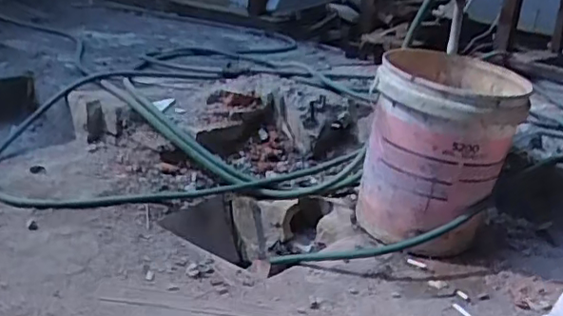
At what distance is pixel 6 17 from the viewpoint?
2.466 metres

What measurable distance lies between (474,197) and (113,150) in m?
0.845

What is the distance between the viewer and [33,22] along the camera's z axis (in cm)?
246.3

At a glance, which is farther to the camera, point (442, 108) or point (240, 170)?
point (240, 170)

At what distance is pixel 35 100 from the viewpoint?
1648mm

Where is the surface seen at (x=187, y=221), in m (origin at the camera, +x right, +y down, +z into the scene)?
(-0.206, 0.139, 1.309)

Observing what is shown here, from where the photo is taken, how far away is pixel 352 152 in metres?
1.603

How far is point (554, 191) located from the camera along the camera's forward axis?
134.0 centimetres

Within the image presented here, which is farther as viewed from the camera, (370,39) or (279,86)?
(370,39)

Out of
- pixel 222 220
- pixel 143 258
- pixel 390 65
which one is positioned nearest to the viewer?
pixel 143 258

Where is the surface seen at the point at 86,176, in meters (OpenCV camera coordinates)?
(-0.451, 0.043, 1.374)

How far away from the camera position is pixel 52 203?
123.7cm

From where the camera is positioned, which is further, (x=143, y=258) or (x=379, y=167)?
(x=379, y=167)

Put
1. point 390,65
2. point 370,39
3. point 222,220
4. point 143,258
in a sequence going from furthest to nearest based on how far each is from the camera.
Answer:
point 370,39, point 222,220, point 390,65, point 143,258

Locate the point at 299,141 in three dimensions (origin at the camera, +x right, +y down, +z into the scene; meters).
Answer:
(0.048, -0.045, 1.625)

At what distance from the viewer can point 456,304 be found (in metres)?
1.092

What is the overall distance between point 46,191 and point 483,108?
3.059 feet

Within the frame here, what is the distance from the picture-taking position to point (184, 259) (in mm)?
1099

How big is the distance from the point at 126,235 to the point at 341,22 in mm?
1772

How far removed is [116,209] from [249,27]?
177.6 cm

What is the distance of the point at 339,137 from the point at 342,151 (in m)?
0.051

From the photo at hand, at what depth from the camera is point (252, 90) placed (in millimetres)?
1664

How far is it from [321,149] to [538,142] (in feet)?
1.779
